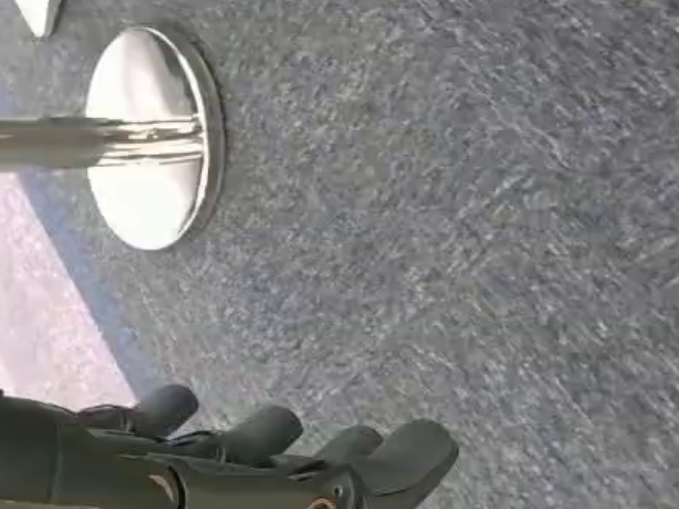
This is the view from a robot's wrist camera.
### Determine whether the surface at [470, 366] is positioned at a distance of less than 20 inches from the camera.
No.

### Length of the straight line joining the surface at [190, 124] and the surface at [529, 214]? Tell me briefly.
About 19.8 inches, straight-line.

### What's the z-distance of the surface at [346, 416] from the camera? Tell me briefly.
Around 33.9 inches.

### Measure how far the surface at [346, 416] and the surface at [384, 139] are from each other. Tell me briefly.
Just about 14.0 inches.

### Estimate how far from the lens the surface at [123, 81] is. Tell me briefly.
Its depth is about 40.6 inches.

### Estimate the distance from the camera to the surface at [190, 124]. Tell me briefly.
Maybe 37.0 inches.

